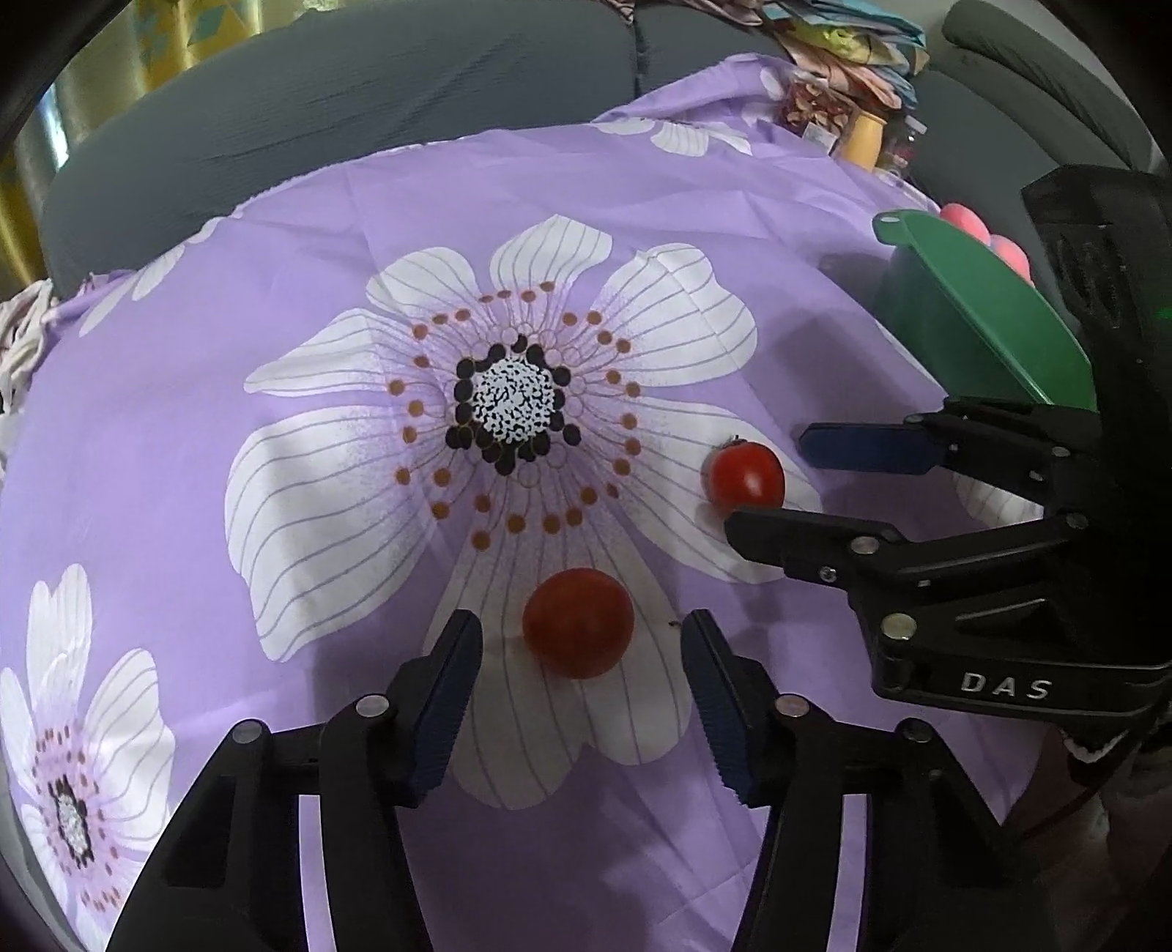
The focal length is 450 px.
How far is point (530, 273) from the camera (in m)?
0.177
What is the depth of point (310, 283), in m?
0.188
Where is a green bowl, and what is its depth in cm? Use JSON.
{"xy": [950, 305], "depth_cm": 14.5}
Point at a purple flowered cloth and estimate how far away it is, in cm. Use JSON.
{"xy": [417, 384], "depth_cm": 14.8}
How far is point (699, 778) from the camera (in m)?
0.117
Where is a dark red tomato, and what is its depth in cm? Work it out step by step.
Position in the image: (579, 616)
Opposite edges: (548, 669), (609, 576)
Apparent size = sqrt((609 - 548)**2 + (669 - 576)**2) = 111 px
Real size ~ 3.1 cm
Distance = focal length * real size / apparent size = 450 * 3.1 / 111 = 12.6 cm
